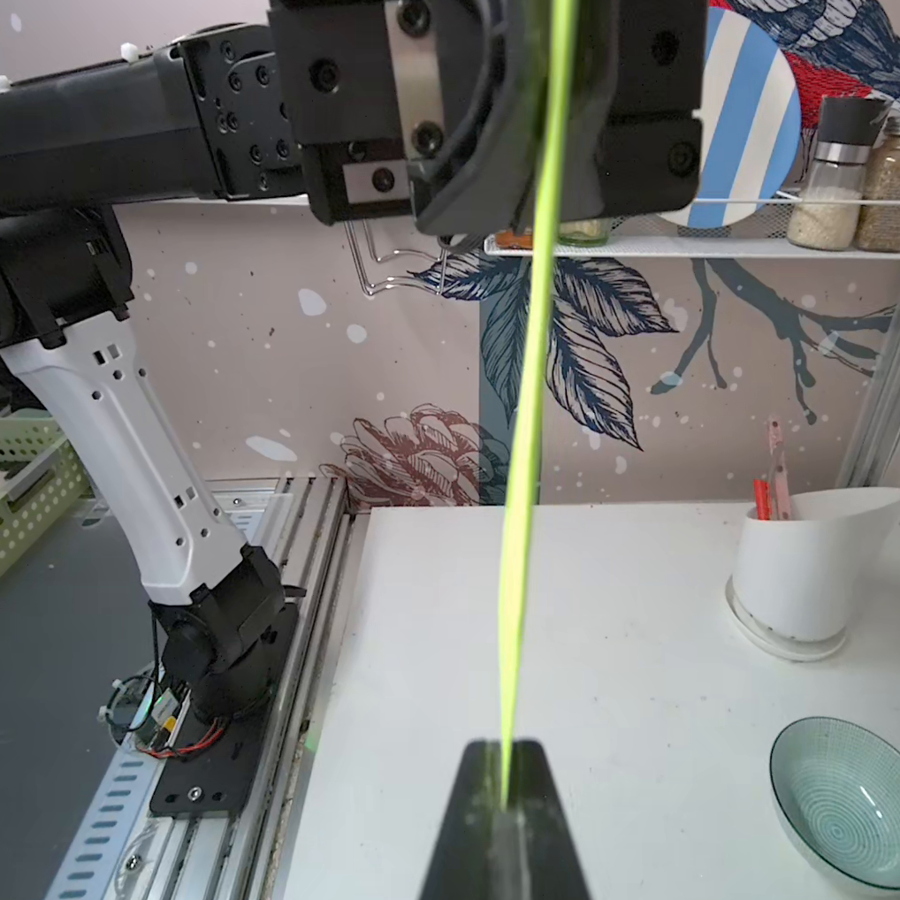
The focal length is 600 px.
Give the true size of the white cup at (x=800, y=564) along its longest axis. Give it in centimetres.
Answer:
16.4 centimetres
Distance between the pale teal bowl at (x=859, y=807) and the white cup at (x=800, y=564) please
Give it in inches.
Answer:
6.9 inches
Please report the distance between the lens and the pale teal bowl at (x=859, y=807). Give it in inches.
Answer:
17.5 inches
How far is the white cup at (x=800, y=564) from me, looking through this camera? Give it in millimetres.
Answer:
531 millimetres
